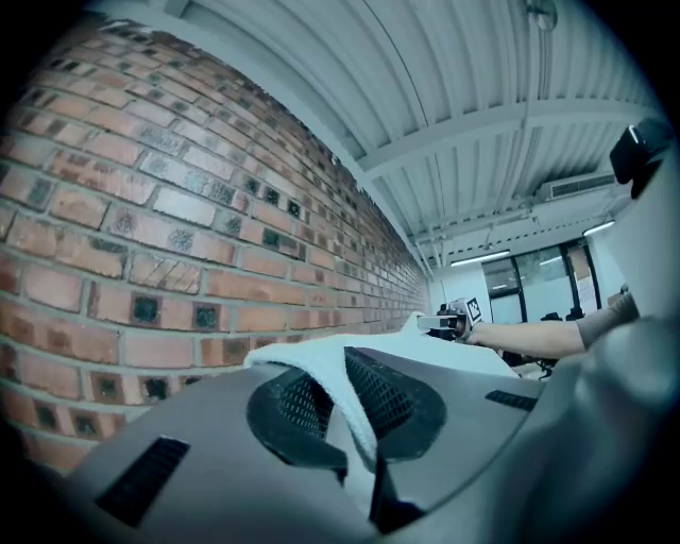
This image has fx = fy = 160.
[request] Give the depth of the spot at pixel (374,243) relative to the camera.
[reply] About 927 millimeters.
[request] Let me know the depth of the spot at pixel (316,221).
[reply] About 510 millimeters.
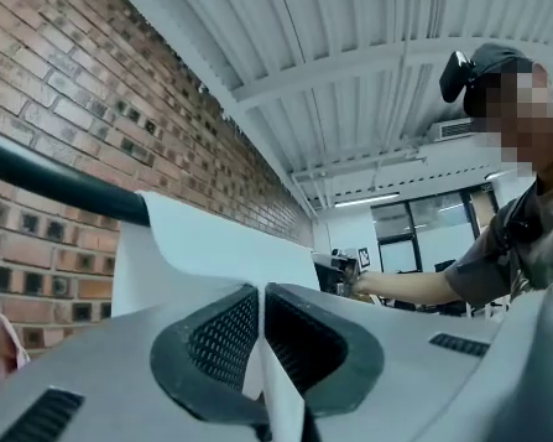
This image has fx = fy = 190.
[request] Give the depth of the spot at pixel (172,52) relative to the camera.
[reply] About 601 millimeters.
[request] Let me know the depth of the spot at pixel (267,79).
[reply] About 1256 millimeters.
